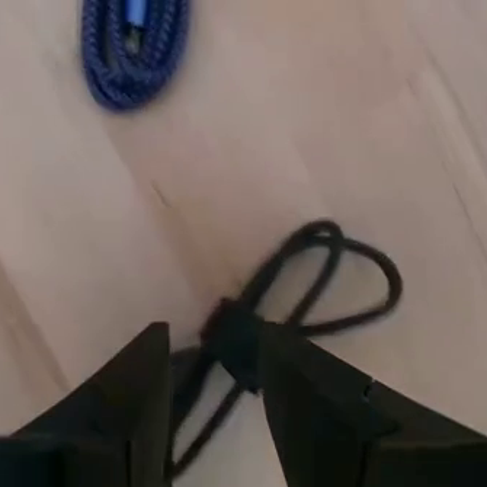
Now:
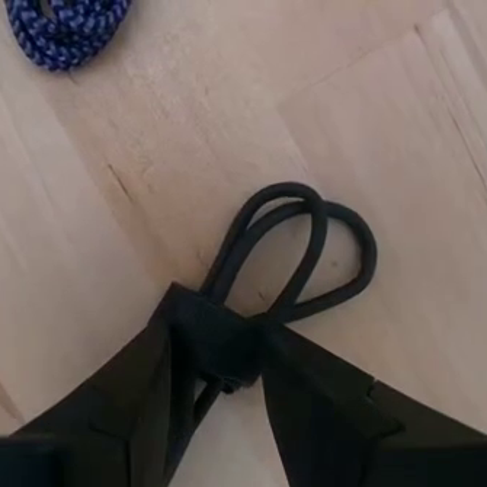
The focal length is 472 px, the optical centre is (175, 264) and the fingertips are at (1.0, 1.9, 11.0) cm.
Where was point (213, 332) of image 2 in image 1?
[236, 336]
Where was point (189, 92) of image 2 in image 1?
[223, 131]
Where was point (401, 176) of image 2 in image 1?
[396, 212]
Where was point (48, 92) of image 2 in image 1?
[109, 127]
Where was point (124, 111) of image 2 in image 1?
[170, 145]
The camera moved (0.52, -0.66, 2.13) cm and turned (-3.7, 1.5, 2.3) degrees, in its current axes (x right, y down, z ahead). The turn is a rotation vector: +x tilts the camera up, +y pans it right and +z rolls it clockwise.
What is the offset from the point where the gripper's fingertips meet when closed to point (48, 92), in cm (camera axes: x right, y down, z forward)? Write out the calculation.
In image 1: (109, 127)
Lens distortion: small
Without the rotation = (109, 127) rotated by (3.7, -1.5, -2.3) degrees = (89, 96)
Parallax in x = 89 - 48 = 41 px
Pixels from centre = 89 - 175 = -86 px
Depth = (focal length * move right - pixels from centre * move ahead) / parallax = (472 * 0.52 - (-86) * 2.13) / 41 = (245.44 - (-183.18)) / 41 = 428.62 / 41 = 10.5 cm
Right of the camera = (x - centre x) * depth / focal length = (48 - 175) * 10.5 / 472 = -2.8 cm
Down from the camera = (y - centre y) * depth / focal length = (92 - 264) * 10.5 / 472 = -3.8 cm
From the fingertips = (right, down, depth) - fingertips = (-2.8, -3.8, 10.5) - (1.0, 1.9, 11.0) = (-3.8, -5.7, -0.5) cm
Is that point where the fingertips would close? no
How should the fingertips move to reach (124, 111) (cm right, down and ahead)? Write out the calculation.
In image 1: (170, 145)
Lens distortion: small
Without the rotation = (170, 145) rotated by (3.7, -1.5, -2.3) degrees = (152, 112)
Parallax in x = 152 - 124 = 28 px
Pixels from centre = 152 - 175 = -23 px
Depth = (focal length * move right - pixels from centre * move ahead) / parallax = (472 * 0.52 - (-23) * 2.13) / 28 = (245.44 - (-48.99)) / 28 = 294.43 / 28 = 10.5 cm
Right of the camera = (x - centre x) * depth / focal length = (124 - 175) * 10.5 / 472 = -1.1 cm
Down from the camera = (y - centre y) * depth / focal length = (111 - 264) * 10.5 / 472 = -3.4 cm
From the fingertips = (right, down, depth) - fingertips = (-1.1, -3.4, 10.5) - (1.0, 1.9, 11.0) = (-2.1, -5.3, -0.5) cm
Is that point where the fingertips would close? no
